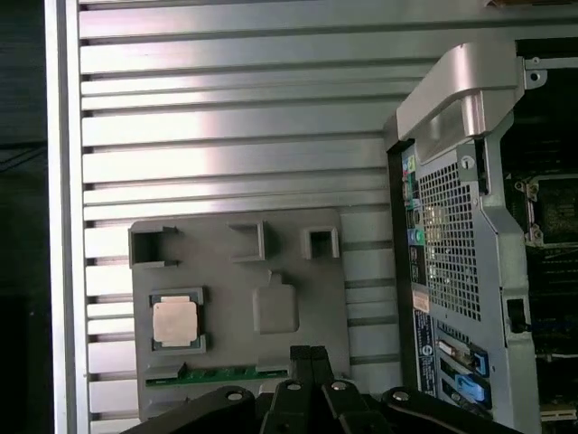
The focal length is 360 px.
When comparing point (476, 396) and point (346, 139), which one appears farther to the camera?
point (346, 139)

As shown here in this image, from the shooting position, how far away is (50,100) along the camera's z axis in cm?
38.4

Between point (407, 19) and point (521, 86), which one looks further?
point (407, 19)

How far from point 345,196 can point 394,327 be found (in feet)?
0.484

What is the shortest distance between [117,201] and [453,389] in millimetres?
363

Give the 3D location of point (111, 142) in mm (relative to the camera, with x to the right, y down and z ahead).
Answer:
(-189, -84, 383)

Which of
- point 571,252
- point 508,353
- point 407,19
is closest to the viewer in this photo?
point 508,353

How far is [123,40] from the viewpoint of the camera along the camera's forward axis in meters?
0.394

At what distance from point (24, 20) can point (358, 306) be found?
156.8 centimetres

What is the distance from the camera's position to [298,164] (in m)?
0.385

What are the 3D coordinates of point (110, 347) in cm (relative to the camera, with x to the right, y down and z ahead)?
(-18.4, 13.2, 37.1)

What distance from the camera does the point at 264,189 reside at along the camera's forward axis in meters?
0.383

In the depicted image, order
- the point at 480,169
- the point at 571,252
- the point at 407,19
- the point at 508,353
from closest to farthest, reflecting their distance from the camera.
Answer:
the point at 508,353, the point at 480,169, the point at 571,252, the point at 407,19

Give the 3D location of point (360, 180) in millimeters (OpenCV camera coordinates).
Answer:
(79, -43, 385)

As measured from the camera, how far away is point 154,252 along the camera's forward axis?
0.370m

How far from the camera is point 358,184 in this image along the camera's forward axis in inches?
15.16

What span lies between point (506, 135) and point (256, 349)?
339 millimetres

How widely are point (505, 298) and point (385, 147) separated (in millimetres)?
217

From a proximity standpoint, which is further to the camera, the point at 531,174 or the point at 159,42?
the point at 159,42

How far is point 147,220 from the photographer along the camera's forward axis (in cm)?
37.9

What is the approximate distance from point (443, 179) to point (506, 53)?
0.095 metres

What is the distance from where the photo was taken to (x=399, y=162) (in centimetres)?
36.7

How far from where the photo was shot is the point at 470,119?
22.5 cm
